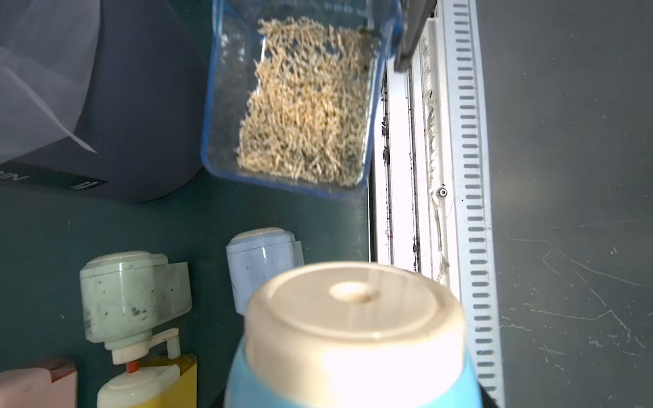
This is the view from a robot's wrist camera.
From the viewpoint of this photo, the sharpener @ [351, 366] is 2 inches away.
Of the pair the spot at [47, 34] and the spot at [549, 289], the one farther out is the spot at [549, 289].
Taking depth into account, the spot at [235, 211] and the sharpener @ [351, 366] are 12 inches apart.
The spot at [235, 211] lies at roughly 13 inches from the camera.
